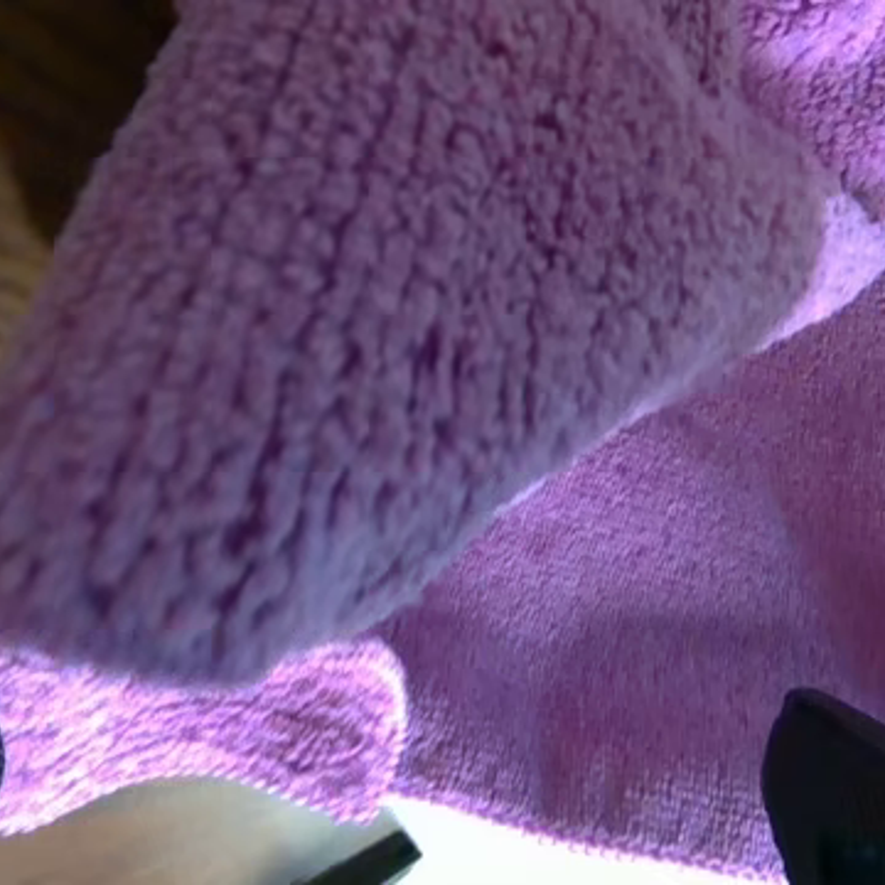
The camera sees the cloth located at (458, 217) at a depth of 6.2 centimeters.
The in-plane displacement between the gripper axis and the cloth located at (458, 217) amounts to 0.7 centimeters to the right and 6.1 centimeters up.
